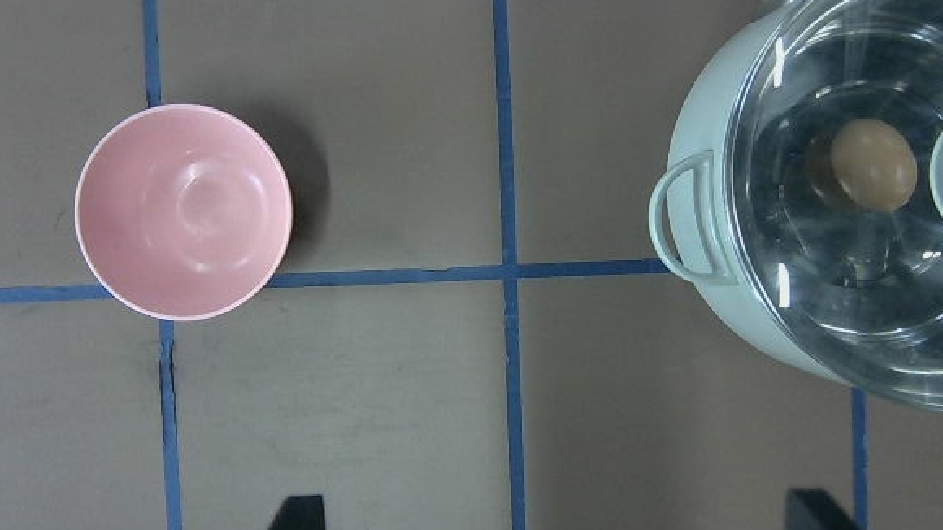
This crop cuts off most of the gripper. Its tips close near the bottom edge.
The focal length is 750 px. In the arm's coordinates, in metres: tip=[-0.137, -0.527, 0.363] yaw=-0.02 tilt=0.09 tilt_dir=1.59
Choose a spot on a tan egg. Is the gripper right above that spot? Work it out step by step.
Tan egg: pixel (870, 155)
Where the gripper would land: (511, 316)
Offset right in the picture ≈ 0.211 m
Offset up in the picture ≈ 0.101 m
Picture right, in the arm's axes = (cos(yaw), sin(yaw)) = (cos(-0.02), sin(-0.02)) = (1.000, -0.020)
Picture up, in the arm's axes = (-sin(yaw), cos(yaw)) = (0.020, 1.000)
Move = offset right × picture right + offset up × picture up = 0.211 × (1.000, -0.020) + 0.101 × (0.020, 1.000) = (0.213, 0.097) m
Target = tip + move = (-0.137, -0.527) + (0.213, 0.097) = (0.076, -0.430) m
Length of the move = √(0.213² + 0.097²) = 0.234 m
Lined up (within 0.02 m)? 0.234 ≥ 0.02, so no
